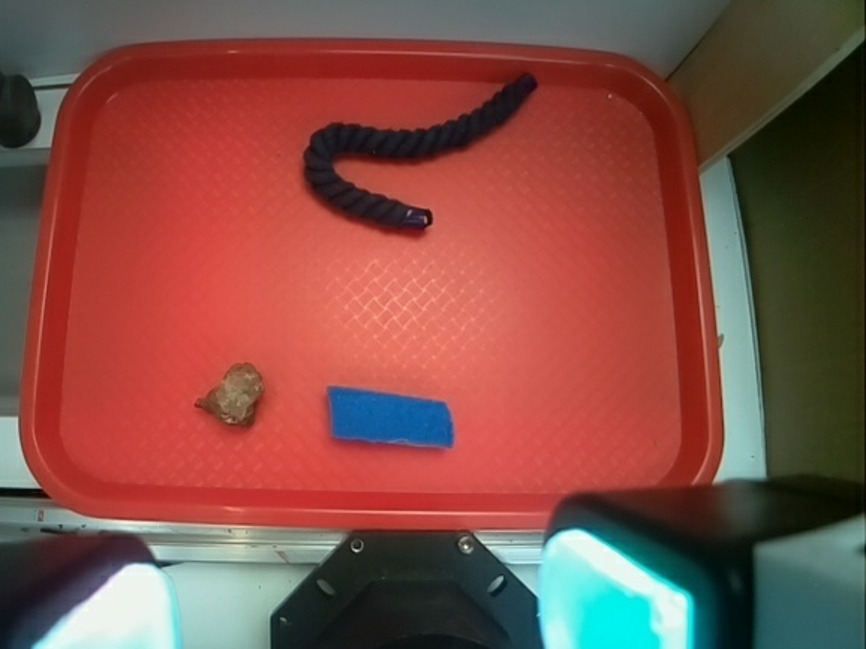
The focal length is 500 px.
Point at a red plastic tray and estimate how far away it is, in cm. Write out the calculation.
Pixel: (688, 300)
Edge pixels: (34, 281), (710, 288)
Apparent span = √((710 − 34)² + (288 − 281)²) = 676 px
Physical span ≈ 40.7 cm
Depth = focal length × physical span ÷ apparent span = 500 × 40.7 ÷ 676 = 30.1 cm
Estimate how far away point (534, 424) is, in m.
0.29
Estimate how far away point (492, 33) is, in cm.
31.1
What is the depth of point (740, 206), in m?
0.33
